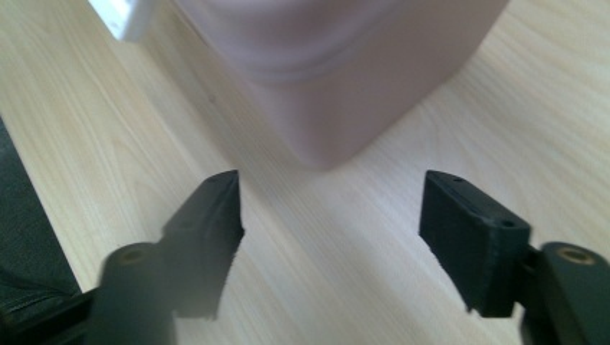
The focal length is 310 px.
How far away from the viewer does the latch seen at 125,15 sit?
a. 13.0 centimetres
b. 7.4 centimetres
a
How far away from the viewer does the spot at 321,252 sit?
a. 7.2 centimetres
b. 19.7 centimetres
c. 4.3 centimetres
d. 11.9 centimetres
b
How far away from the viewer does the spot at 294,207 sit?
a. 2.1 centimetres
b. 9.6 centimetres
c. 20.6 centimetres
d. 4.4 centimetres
c
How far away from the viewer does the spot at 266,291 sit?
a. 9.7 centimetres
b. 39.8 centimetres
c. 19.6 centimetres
c
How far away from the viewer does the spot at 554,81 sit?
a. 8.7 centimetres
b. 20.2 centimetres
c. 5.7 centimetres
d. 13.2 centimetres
b
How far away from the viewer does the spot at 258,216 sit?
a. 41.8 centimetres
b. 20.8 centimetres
b
